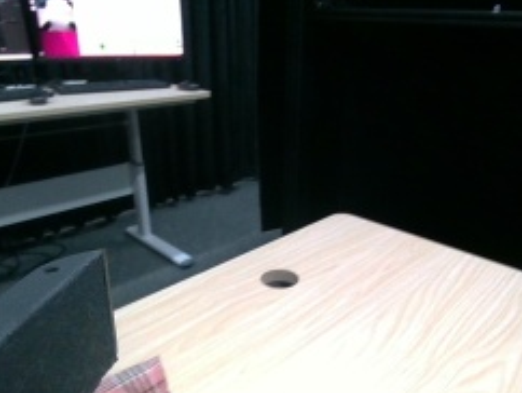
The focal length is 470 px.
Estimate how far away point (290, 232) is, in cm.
197.7
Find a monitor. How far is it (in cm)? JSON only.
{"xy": [100, 16], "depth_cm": 185.5}
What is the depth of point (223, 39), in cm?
260.9
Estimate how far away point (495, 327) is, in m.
0.54
